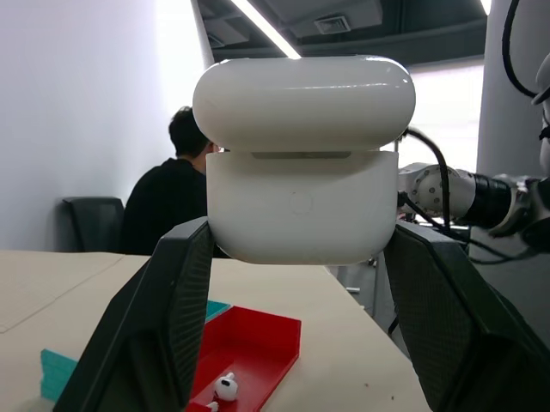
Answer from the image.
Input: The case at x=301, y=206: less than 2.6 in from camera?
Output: no
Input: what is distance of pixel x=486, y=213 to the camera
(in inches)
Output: about 13.6 in
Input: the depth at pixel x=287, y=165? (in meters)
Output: about 0.087 m
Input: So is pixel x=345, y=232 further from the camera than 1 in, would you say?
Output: yes
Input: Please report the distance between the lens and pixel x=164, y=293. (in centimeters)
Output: about 6.4 cm
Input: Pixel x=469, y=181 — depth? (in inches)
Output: about 13.4 in
